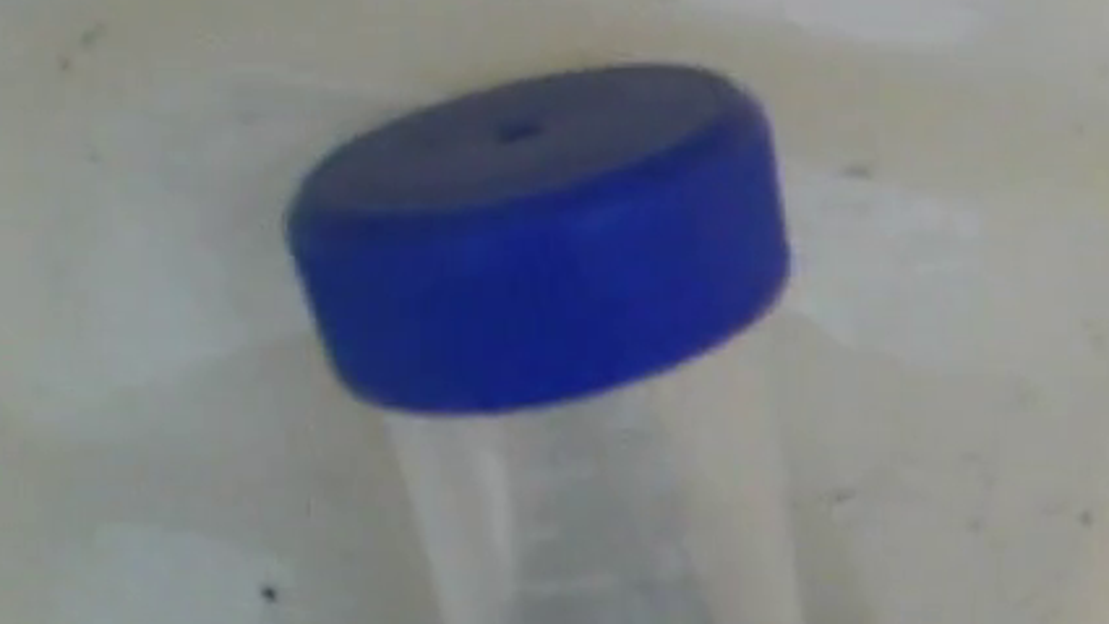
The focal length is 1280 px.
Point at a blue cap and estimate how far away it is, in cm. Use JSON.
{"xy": [541, 236], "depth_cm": 7.8}
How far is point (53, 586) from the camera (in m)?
0.114
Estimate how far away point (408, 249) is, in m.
0.080
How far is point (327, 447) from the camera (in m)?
0.112
